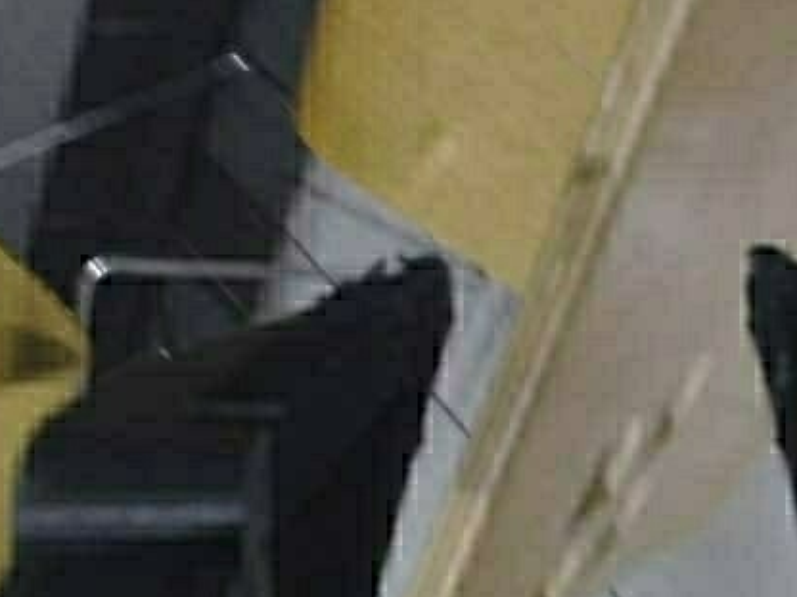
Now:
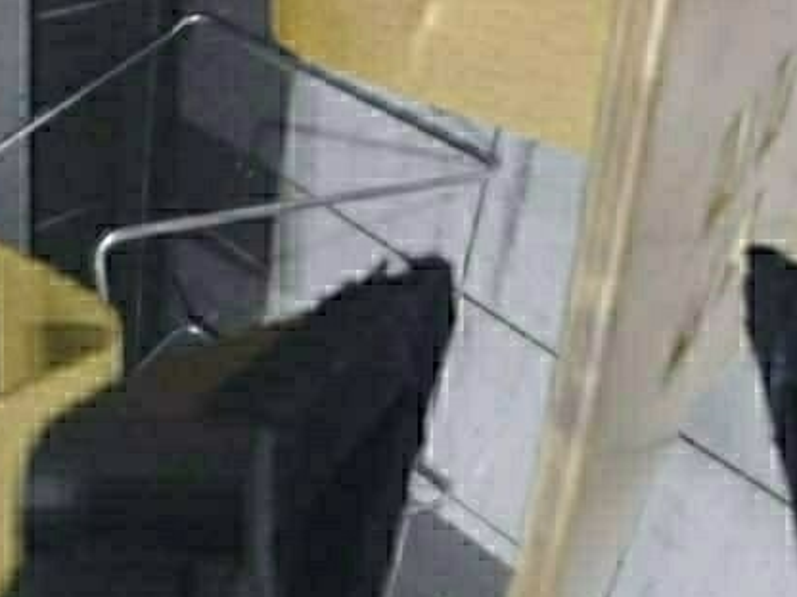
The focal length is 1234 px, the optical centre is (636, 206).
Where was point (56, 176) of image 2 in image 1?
[72, 181]
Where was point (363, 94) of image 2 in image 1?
hidden
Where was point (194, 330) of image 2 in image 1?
[170, 353]
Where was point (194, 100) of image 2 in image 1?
[221, 136]
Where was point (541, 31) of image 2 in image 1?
[540, 188]
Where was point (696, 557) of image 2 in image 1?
out of view
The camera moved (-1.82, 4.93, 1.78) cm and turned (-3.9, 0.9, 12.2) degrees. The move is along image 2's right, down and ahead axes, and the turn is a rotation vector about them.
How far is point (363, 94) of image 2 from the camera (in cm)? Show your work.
In image 1: hidden, so can't triangulate
Depth by eye ≈ 122.5 cm
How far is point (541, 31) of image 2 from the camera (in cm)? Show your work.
In image 1: (540, 188)
Lens distortion: small
With the camera's turn undone = (540, 188) rotated by (3.9, -0.9, -12.2) degrees = (510, 127)
Parallax in y = 127 - 31 = 96 px
Pixels from centre = 127 - 206 = -79 px
Depth = (focal length * move down - pixels from centre * move ahead) / parallax = (1234 * 4.93 - (-79) * 1.78) / 96 = (6083.62 - (-140.62)) / 96 = 6224.24 / 96 = 64.8 cm
